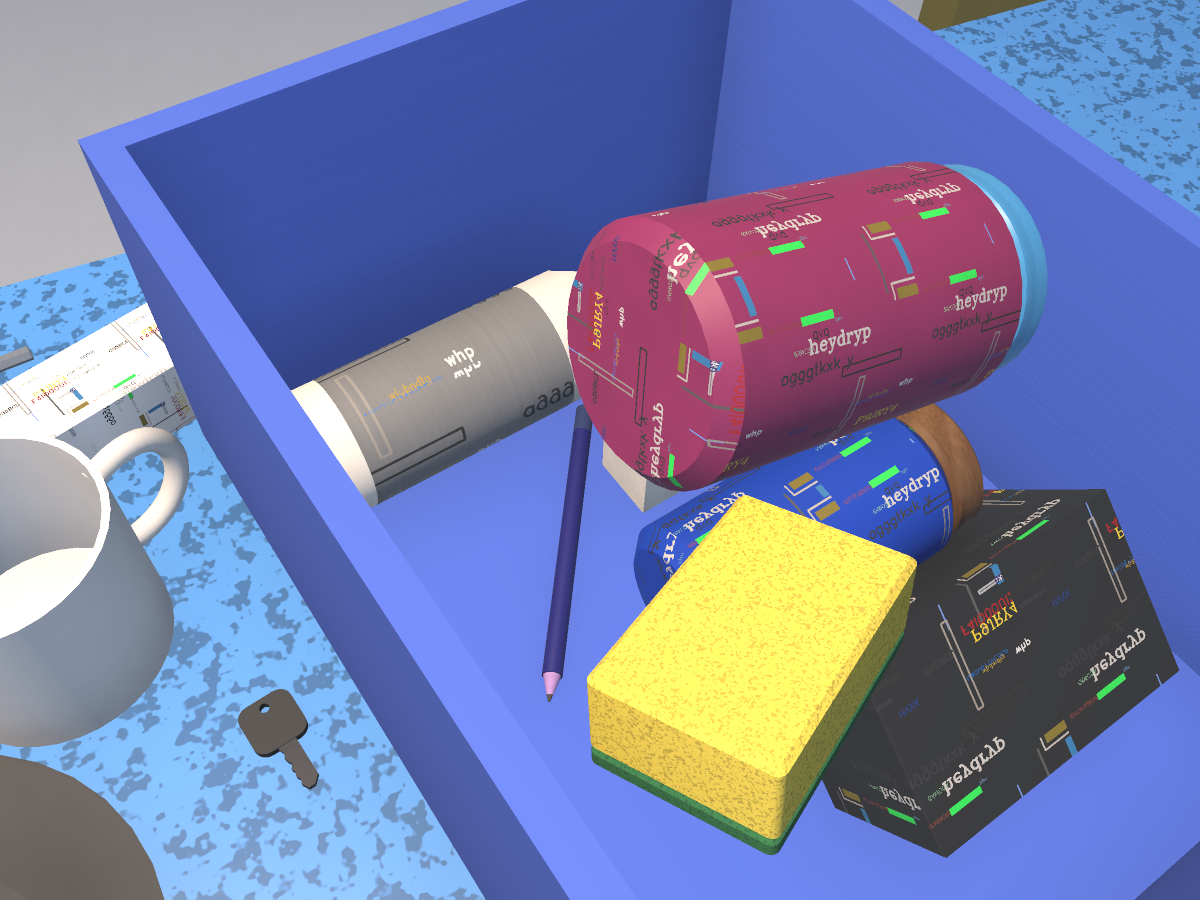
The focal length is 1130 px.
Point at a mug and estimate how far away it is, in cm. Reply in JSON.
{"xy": [105, 605], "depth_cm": 41.0}
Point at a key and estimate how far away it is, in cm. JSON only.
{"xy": [279, 732], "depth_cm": 44.3}
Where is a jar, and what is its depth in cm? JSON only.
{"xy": [798, 315], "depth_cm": 31.2}
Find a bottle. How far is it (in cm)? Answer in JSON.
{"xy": [447, 388], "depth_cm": 47.7}
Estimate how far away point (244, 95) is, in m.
0.412
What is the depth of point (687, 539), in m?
0.368
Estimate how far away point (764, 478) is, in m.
0.386
